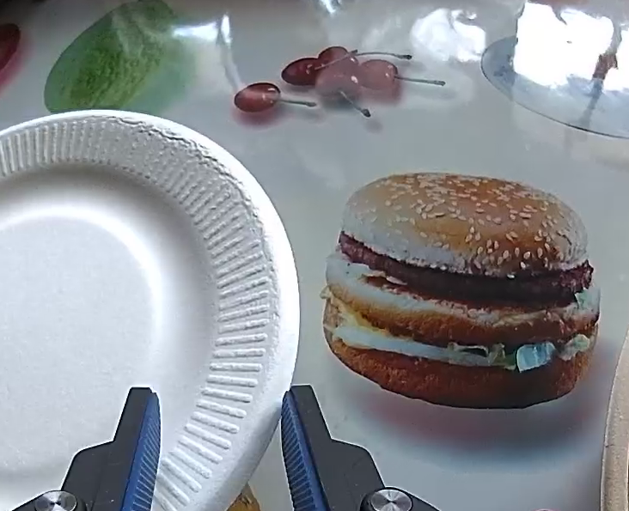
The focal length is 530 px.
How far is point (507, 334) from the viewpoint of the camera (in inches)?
6.33

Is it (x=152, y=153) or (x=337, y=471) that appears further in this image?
(x=152, y=153)

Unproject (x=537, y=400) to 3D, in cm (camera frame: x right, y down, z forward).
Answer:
(7.1, 4.4, 15.0)

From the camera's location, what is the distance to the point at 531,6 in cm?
23.2

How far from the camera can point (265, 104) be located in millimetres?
214

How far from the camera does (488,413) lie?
0.492 ft

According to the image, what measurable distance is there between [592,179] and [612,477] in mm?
126

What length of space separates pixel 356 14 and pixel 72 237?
16.8 centimetres

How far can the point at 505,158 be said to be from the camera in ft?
0.626

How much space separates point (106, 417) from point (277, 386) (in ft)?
0.173

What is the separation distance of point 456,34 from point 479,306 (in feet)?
0.432

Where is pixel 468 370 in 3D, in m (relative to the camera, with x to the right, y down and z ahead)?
(0.049, 0.035, 0.157)

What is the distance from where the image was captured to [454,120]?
20.1 cm

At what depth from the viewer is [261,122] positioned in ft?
0.686

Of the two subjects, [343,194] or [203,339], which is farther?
[343,194]

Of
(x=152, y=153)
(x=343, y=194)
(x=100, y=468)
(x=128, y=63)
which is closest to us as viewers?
(x=100, y=468)

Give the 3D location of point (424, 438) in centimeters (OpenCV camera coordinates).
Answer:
(3.4, 5.3, 14.9)

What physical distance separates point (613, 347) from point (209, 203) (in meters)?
0.140

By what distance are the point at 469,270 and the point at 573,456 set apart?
0.070 meters

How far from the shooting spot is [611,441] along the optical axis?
9.4 centimetres

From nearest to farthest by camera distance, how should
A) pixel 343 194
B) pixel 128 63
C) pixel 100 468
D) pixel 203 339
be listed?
1. pixel 100 468
2. pixel 203 339
3. pixel 343 194
4. pixel 128 63

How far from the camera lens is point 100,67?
0.240 metres

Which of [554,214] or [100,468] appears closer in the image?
[100,468]
